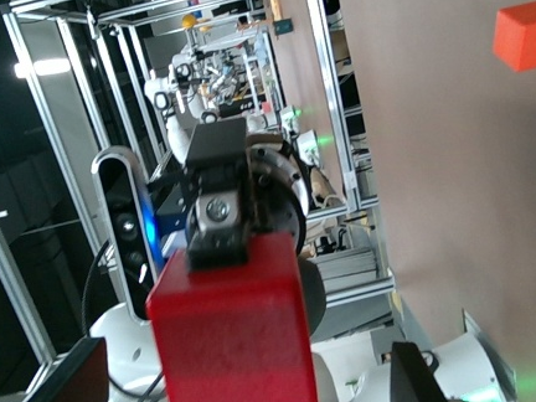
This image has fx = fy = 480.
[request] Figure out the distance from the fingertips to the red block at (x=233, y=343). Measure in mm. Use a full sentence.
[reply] The distance from the fingertips to the red block at (x=233, y=343) is 20 mm.
